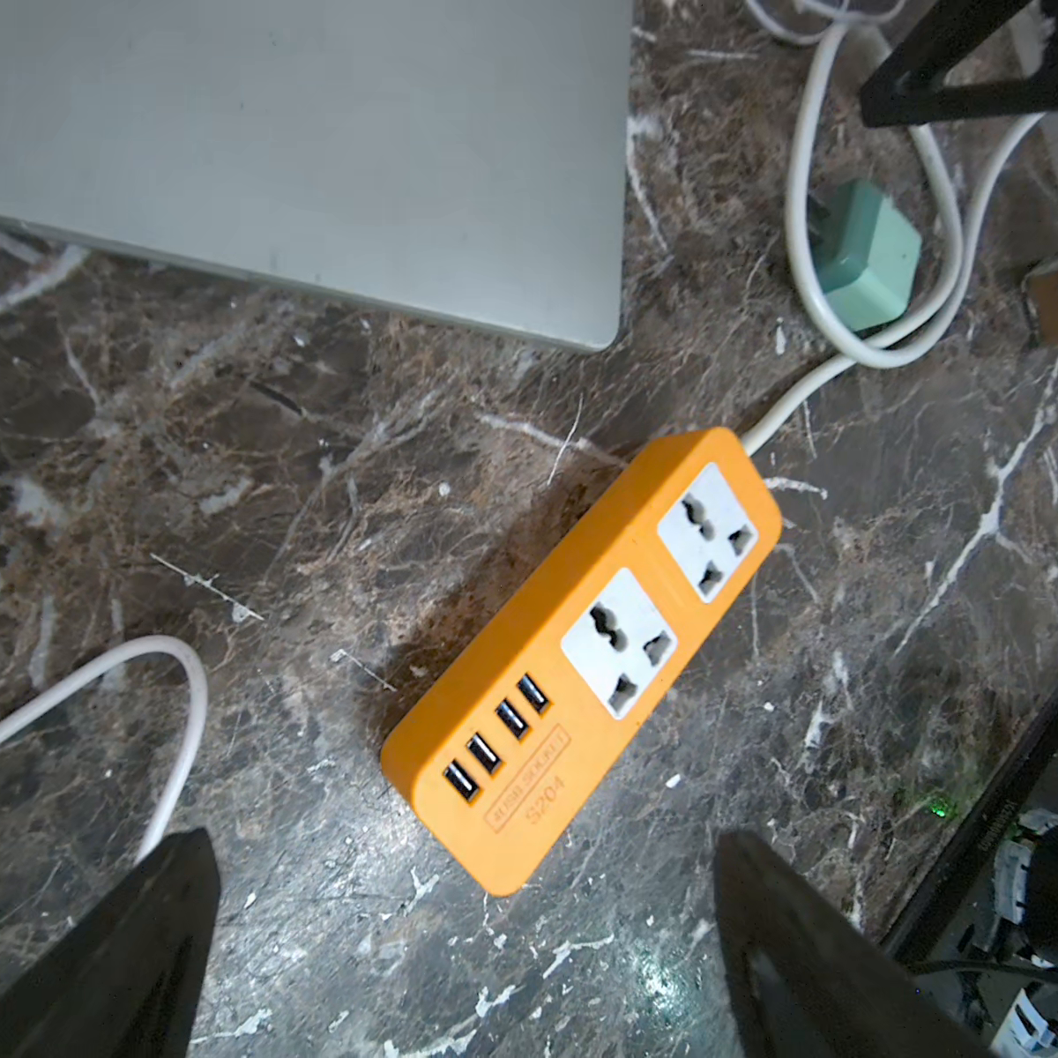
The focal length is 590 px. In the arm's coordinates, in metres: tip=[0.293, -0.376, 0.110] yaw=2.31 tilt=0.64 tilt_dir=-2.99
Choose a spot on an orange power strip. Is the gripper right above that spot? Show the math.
Orange power strip: pixel (522, 725)
Spot straight below the gripper: (338, 718)
Error right in the picture ≈ 0.047 m
Error up in the picture ≈ 0.000 m
Picture right, in the arm's axes = (cos(yaw), sin(yaw)) = (cos(2.31), sin(2.31)) = (-0.674, 0.739)
Picture up, in the arm's axes = (-sin(yaw), cos(yaw)) = (-0.739, -0.674)
Move = error right × picture right + error up × picture up = 0.047 × (-0.674, 0.739) + 0.000 × (-0.739, -0.674) = (-0.032, 0.035) m
New position = tip + move = (0.293, -0.376) + (-0.032, 0.035) = (0.261, -0.341) m
Distance to move = √((-0.032)² + 0.035²) = 0.047 m
Lined up (within 0.02 m)? 0.047 ≥ 0.02, so no
